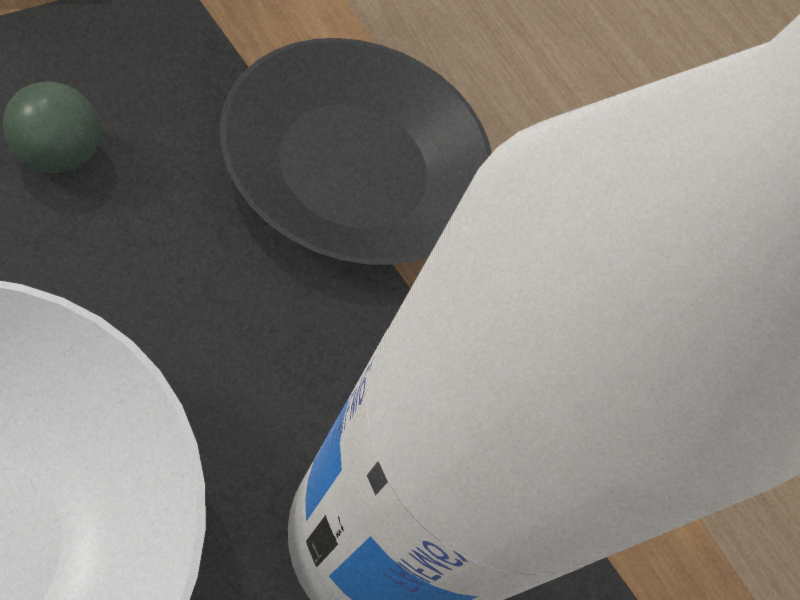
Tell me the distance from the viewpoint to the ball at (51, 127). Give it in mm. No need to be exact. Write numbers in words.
three hundred seventy-three millimetres

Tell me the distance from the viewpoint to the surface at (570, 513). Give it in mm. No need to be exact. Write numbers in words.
one hundred sixty-five millimetres

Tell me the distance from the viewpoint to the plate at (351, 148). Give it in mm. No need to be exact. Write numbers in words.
four hundred fifty-five millimetres

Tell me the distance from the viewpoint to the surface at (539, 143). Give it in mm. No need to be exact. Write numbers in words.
one hundred fifty-seven millimetres

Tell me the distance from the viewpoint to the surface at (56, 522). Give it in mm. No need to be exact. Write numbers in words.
three hundred thirty millimetres

